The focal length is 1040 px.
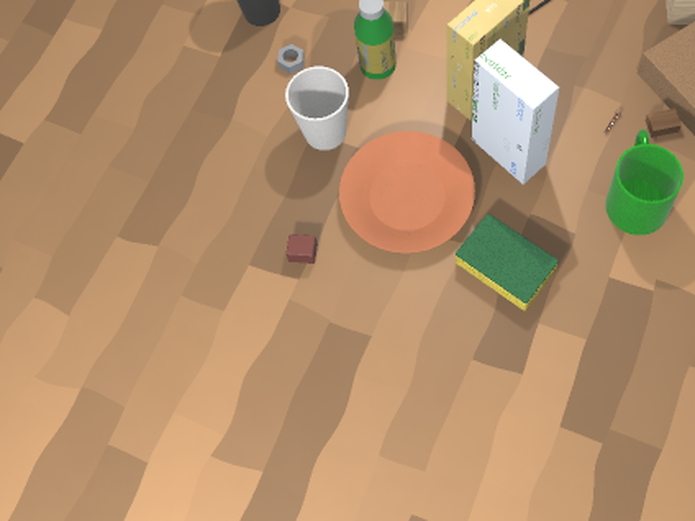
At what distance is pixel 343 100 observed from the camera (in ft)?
4.19

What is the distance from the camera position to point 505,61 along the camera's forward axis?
113.2 centimetres

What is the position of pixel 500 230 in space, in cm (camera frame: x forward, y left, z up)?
(122.4, -18.1, 3.6)

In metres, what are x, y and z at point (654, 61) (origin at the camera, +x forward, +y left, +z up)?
(1.270, -0.384, 0.248)

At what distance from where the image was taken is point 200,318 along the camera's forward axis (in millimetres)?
1248

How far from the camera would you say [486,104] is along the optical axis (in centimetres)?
119.5

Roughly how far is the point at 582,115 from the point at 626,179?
10.6cm

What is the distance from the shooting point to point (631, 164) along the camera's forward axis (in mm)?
1222

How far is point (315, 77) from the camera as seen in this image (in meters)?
1.27

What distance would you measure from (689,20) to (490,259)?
441 mm

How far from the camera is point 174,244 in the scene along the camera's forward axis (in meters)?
1.29

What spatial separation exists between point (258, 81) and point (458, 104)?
26.8 centimetres

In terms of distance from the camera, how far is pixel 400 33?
1.37m

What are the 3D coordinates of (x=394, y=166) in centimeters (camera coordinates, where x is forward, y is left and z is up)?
(129.7, -5.8, 11.8)

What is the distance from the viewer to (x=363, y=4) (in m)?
1.24
